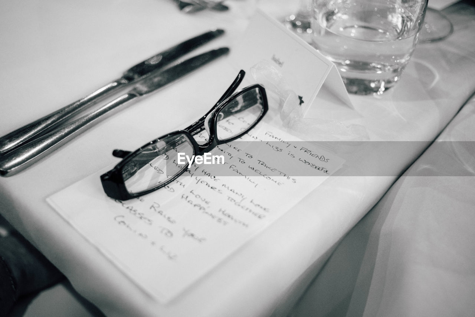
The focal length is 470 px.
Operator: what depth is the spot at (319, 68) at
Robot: The depth is 38.0 centimeters.
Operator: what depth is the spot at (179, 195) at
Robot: The depth is 32.0 centimeters.
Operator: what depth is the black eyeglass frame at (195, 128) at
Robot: The depth is 35.8 centimeters.
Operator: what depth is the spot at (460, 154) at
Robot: The depth is 37.3 centimeters.
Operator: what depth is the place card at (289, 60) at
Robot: The depth is 40.4 centimeters.
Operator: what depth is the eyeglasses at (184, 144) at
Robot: The depth is 34.2 centimeters.
